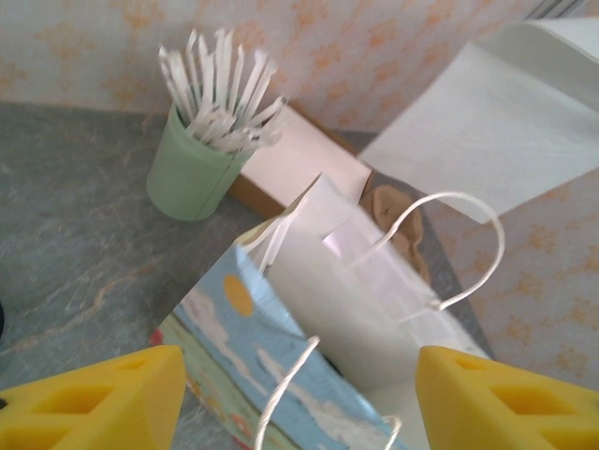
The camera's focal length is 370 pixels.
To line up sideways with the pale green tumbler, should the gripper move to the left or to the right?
left
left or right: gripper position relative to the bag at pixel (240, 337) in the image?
right
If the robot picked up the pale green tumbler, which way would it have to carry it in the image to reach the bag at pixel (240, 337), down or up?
down
